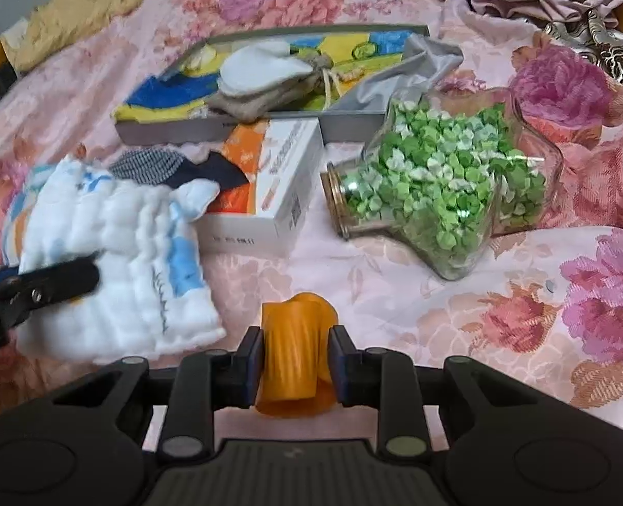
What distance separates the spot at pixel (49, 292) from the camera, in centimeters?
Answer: Looks like 14.4 centimeters.
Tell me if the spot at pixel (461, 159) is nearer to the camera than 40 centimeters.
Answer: yes
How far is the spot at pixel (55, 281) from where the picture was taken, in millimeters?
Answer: It's 148 millimeters away.
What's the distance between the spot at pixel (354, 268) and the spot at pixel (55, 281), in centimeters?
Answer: Somewhere around 17.3 centimeters.
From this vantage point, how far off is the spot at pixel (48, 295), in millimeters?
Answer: It's about 144 millimeters away.
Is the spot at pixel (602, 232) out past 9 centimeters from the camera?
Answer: yes
